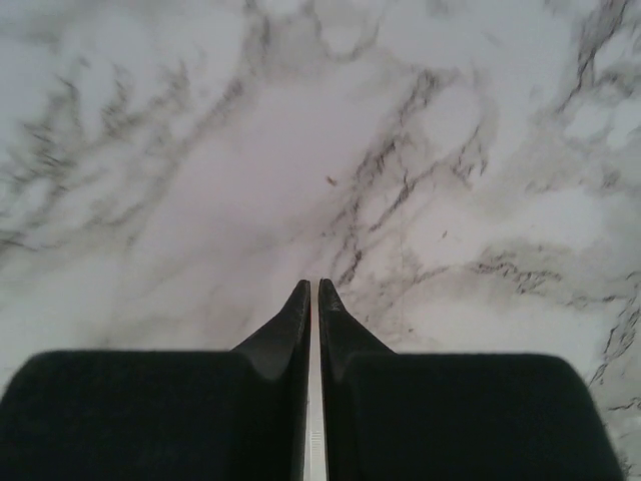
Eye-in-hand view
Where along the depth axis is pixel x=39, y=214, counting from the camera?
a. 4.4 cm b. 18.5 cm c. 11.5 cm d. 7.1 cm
b.
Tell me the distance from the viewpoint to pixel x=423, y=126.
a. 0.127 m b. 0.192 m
b.
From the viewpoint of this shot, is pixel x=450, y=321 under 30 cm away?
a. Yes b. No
a.
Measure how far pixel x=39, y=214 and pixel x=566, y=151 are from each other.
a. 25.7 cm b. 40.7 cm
a.
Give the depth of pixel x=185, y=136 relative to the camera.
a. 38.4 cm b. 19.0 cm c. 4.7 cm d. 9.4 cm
b.
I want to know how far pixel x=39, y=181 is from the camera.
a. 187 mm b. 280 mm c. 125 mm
a.
